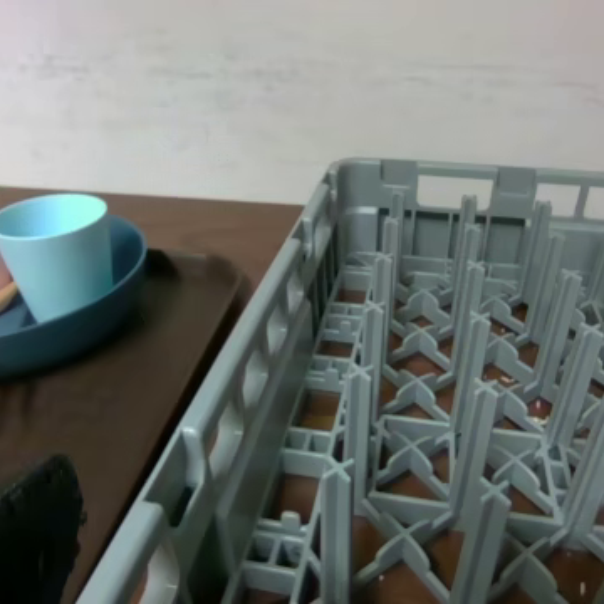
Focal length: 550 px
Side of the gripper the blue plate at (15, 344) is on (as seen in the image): left
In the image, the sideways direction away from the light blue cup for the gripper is right.
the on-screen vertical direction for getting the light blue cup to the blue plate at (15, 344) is down
